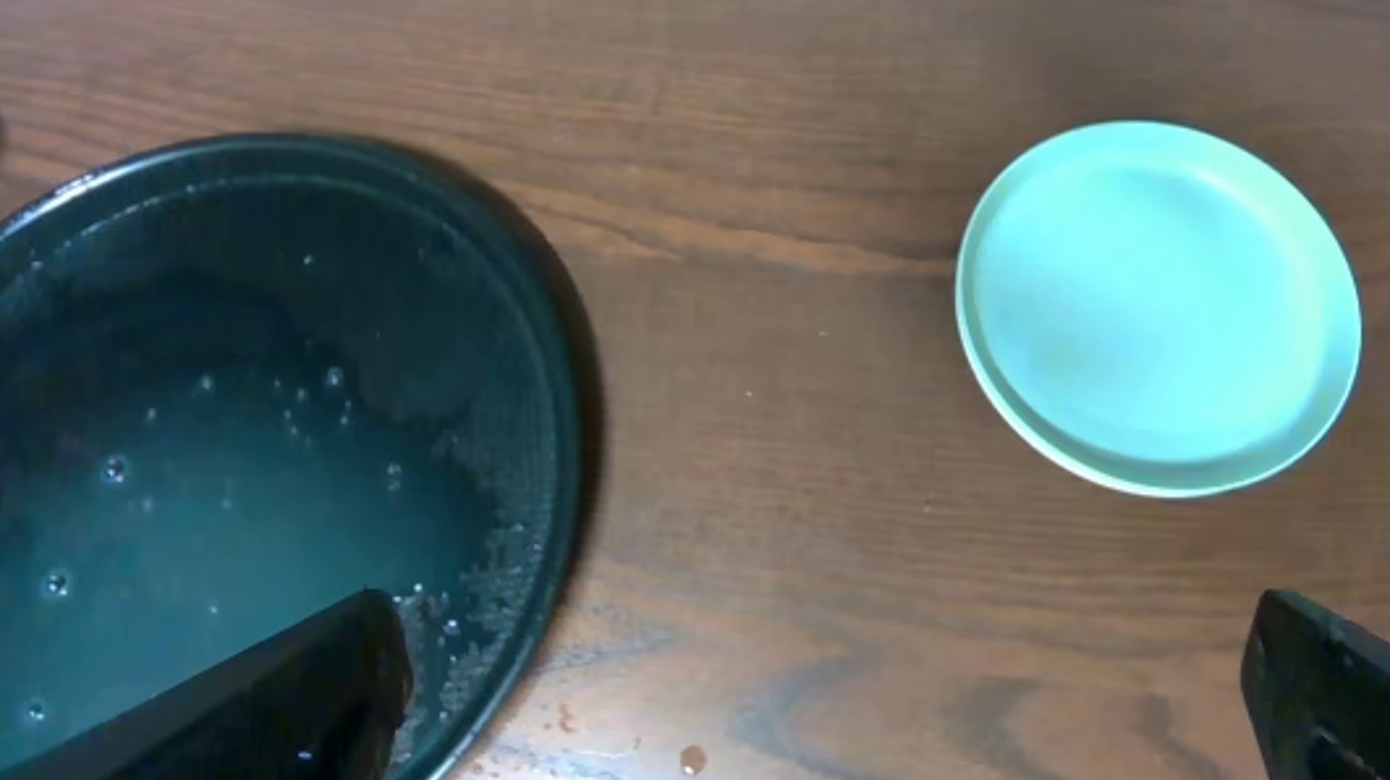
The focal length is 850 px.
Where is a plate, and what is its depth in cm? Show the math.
Position in the image: (1153, 289)
Opposite edges: (965, 246), (1355, 376)
Span in the image = √((1355 − 965)² + (376 − 246)²) = 411 px
True span ≈ 18.8 cm
Distance from the camera = focal length × true span / span in the image = 850 × 18.8 / 411 = 38.9 cm
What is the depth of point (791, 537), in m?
0.390
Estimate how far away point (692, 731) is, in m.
0.365
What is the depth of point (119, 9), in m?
0.489
